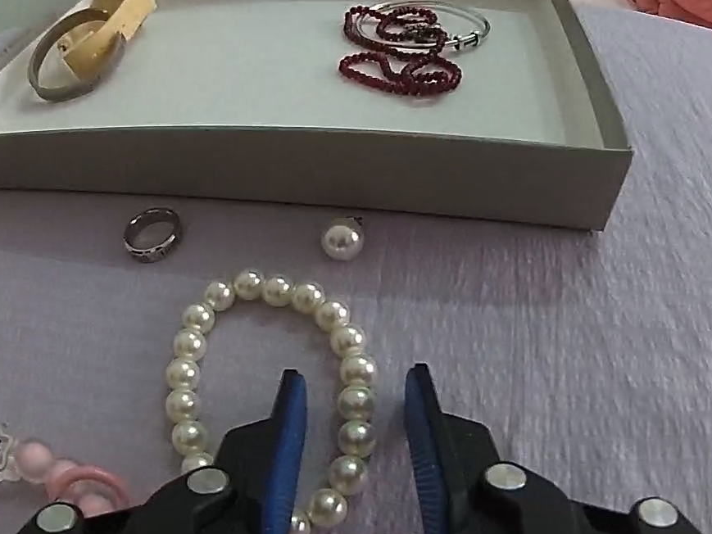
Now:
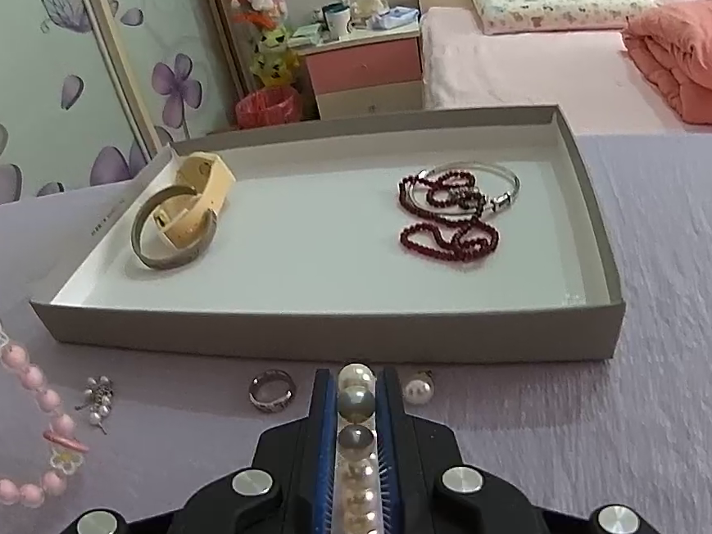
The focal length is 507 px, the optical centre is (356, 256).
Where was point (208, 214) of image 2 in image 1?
[117, 38]
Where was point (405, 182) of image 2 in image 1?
[352, 12]
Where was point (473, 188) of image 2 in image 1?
[433, 25]
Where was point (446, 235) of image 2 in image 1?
[395, 66]
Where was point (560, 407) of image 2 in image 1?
[535, 283]
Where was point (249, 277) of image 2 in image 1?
[152, 105]
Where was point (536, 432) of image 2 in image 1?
[501, 313]
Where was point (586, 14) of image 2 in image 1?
out of view
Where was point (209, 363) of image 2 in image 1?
[87, 201]
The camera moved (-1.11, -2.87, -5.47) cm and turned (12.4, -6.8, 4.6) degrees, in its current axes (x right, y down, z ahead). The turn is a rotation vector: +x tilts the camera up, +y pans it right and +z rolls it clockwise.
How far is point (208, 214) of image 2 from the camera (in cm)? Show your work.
Same point in image 1: (117, 38)
Lens distortion: too large to triangulate
Depth by eye ≈ 33.1 cm
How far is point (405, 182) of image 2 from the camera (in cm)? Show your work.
Same point in image 1: (352, 12)
Lens distortion: too large to triangulate
Depth by eye ≈ 34.0 cm
